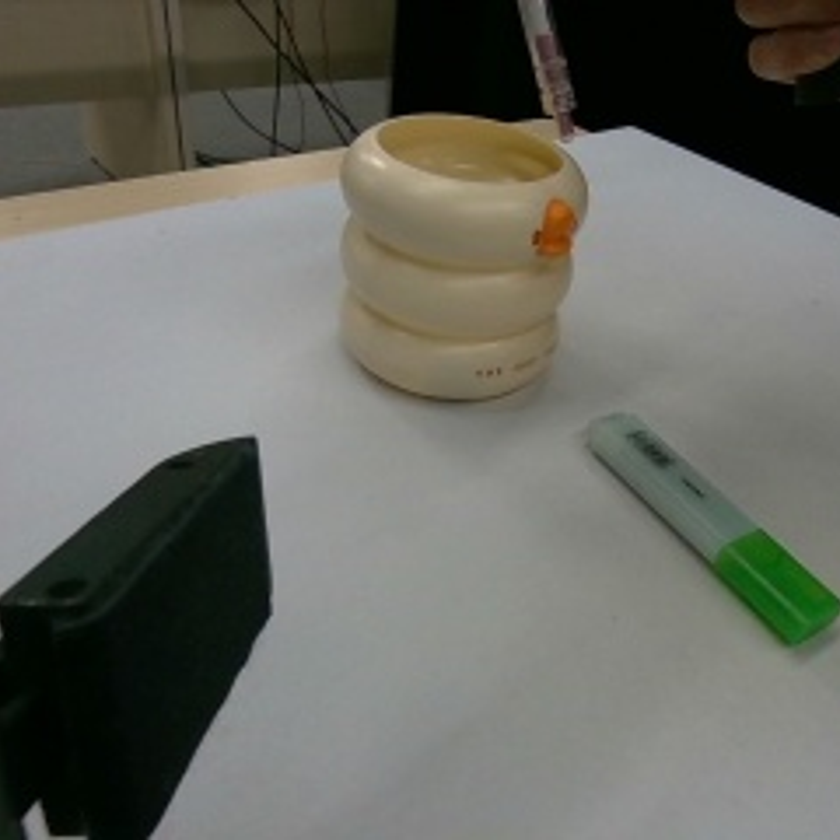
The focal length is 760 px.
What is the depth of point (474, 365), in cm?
32.0
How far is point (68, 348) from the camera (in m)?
0.328
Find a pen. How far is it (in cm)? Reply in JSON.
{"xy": [743, 554], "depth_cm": 27.0}
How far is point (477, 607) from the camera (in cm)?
25.3
